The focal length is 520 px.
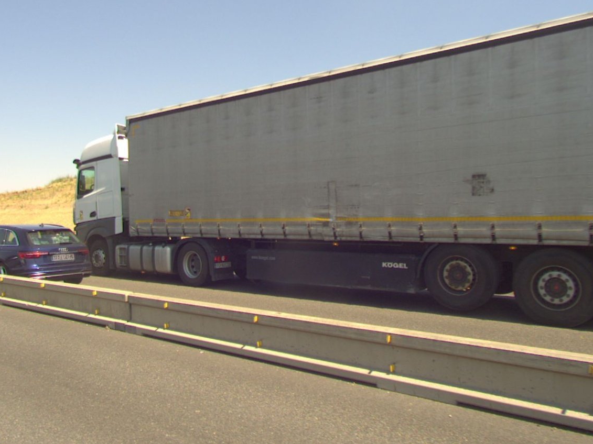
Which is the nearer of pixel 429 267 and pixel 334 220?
pixel 429 267

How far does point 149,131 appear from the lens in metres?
11.8

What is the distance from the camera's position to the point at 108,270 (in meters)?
10.3

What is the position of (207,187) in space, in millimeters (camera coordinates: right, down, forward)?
(-1886, -707, 10950)

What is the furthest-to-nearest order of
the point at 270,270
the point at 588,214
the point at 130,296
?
the point at 270,270, the point at 130,296, the point at 588,214

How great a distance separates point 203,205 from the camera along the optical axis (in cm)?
1109

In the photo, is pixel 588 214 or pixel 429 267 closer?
pixel 588 214

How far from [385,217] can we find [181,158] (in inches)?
196

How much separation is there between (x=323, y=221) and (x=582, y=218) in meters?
3.89

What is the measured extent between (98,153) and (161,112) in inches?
110

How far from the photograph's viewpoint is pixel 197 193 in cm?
1112

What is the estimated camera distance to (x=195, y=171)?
36.6 ft

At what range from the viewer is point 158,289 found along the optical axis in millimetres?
11182

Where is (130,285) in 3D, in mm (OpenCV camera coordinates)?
(-3900, 1456, 11997)

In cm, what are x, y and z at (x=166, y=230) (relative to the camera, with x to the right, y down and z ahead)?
(-297, 18, 1172)

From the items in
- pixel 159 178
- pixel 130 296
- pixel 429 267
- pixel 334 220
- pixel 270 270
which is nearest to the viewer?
pixel 429 267

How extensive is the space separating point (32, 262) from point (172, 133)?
158 inches

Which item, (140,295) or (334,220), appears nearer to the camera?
(334,220)

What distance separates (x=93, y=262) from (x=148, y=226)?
2.93 m

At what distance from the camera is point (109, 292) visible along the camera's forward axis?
10740mm

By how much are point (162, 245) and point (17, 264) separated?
3.38m

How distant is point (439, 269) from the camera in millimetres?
8236

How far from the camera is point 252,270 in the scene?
36.0ft
